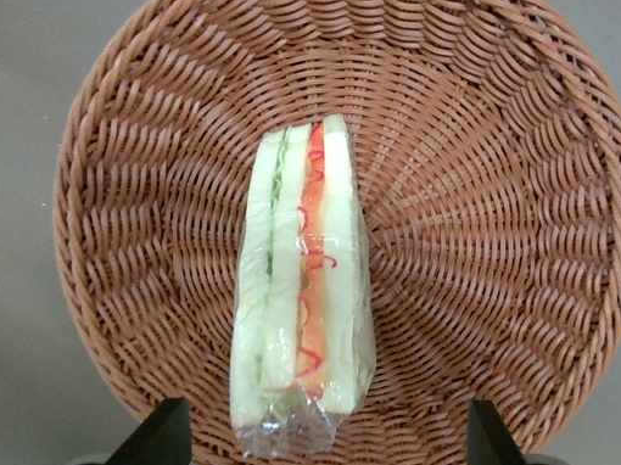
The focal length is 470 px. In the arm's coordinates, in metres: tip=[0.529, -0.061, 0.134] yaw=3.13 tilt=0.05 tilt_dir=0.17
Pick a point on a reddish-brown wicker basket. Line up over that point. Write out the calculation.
Reddish-brown wicker basket: at (509, 201)
Spot straight below the gripper: (335, 394)
Gap right in the image ≈ 0.086 m
Gap up in the image ≈ 0.063 m
Image right, in the arm's axes = (cos(yaw), sin(yaw)) = (cos(3.13), sin(3.13)) = (-1.000, 0.012)
Image up, in the arm's axes = (-sin(yaw), cos(yaw)) = (-0.012, -1.000)
Move = gap right * image right + gap up * image up = 0.086 * (-1.000, 0.012) + 0.063 * (-0.012, -1.000) = (-0.087, -0.062) m
Goal = tip + move = (0.529, -0.061) + (-0.087, -0.062) = (0.442, -0.123) m
Distance to move = sqrt((-0.087)^2 + (-0.062)^2) = 0.107 m
Lined up before the move (within 0.02 m)? 0.107 >= 0.02, so no
